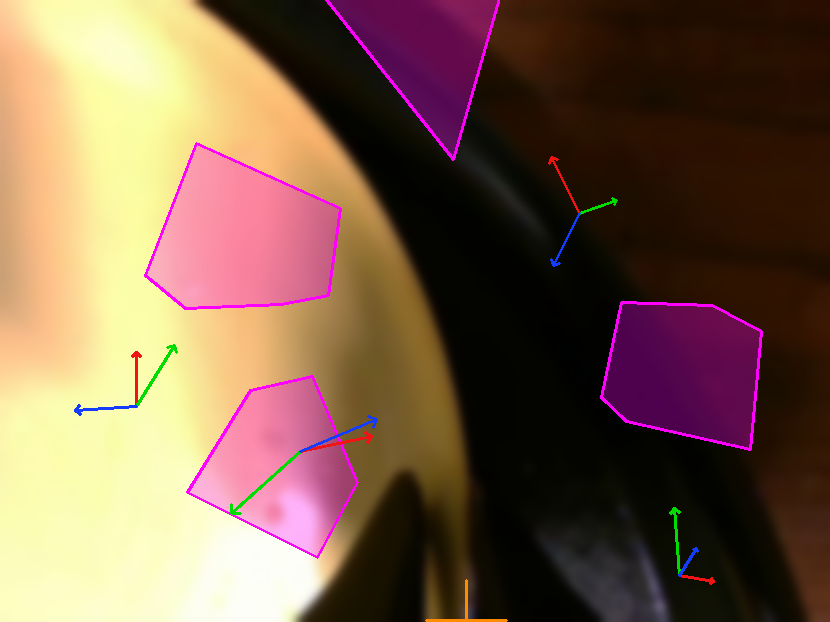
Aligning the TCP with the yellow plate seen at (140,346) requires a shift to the left.
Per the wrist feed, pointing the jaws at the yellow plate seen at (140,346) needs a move up.
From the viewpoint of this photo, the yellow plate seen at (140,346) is 10.5 cm away.
